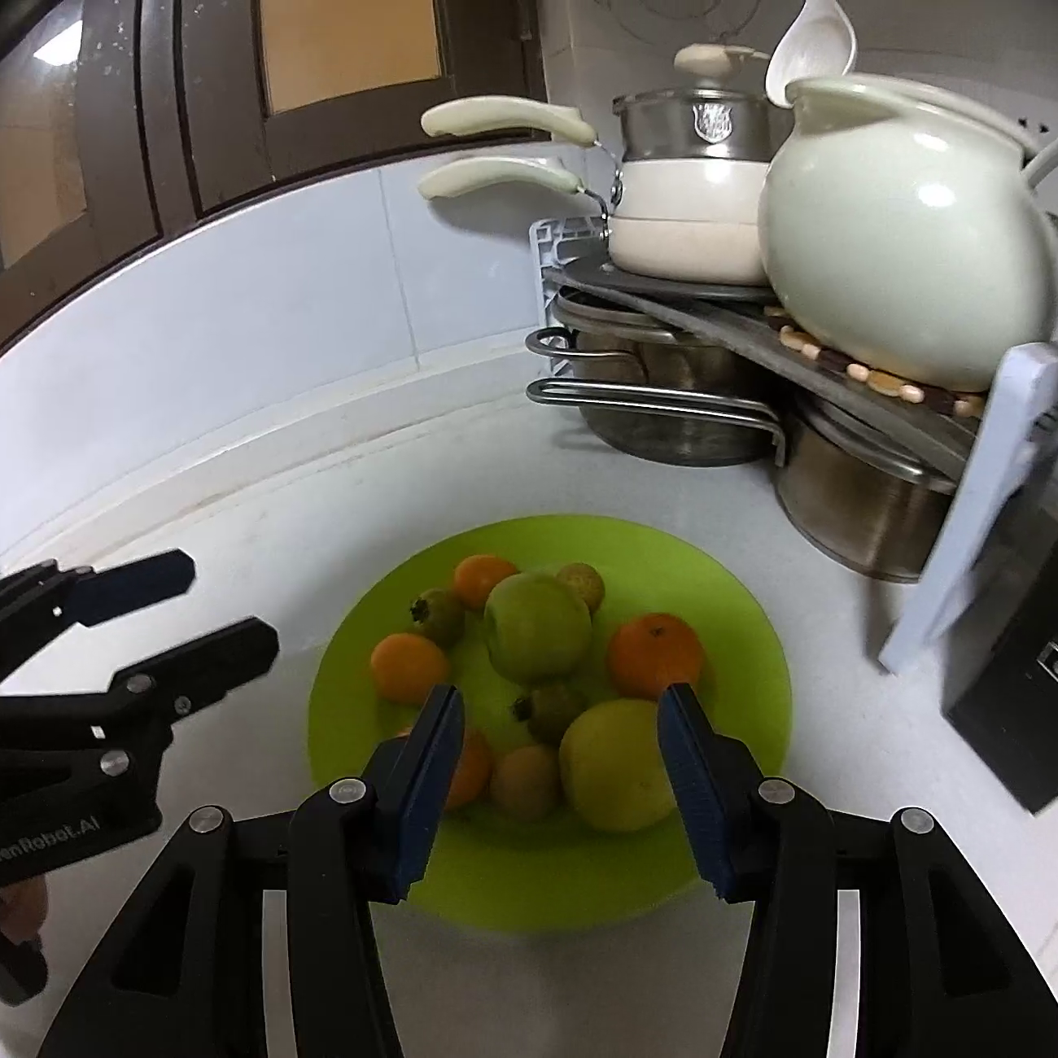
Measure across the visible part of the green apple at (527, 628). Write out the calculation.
True size ≈ 4.5 cm
Opposite edges: (486, 634), (590, 620)
Apparent size = √((590 - 486)² + (634 - 620)²) = 105 px
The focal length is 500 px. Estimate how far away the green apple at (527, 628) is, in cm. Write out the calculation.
Depth = focal length · true size / apparent size = 500 · 4.5 / 105 = 21.4 cm
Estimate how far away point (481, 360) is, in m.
0.445
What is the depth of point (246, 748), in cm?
21.4
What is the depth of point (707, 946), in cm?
13.9
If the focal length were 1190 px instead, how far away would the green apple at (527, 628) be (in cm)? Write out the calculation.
Depth = focal length · true size / apparent size = 1190 · 4.5 / 105 = 51.0 cm
